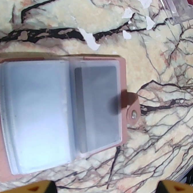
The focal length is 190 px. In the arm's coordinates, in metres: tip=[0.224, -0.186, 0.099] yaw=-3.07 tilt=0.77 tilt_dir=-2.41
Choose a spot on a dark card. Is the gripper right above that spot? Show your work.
Dark card: pixel (95, 108)
Where the gripper would land: (39, 144)
Offset right in the image ≈ 0.062 m
Offset up in the image ≈ 0.029 m
Image right, in the arm's axes = (cos(yaw), sin(yaw)) = (cos(-3.07), sin(-3.07)) = (-0.997, -0.072)
Image up, in the arm's axes = (-sin(yaw), cos(yaw)) = (0.072, -0.997)
Move = offset right × image right + offset up × image up = 0.062 × (-0.997, -0.072) + 0.029 × (0.072, -0.997) = (-0.060, -0.033) m
Target = tip + move = (0.224, -0.186) + (-0.060, -0.033) = (0.164, -0.219) m
Length of the move = √((-0.060)² + (-0.033)²) = 0.068 m
Lined up (within 0.02 m)? 0.068 ≥ 0.02, so no
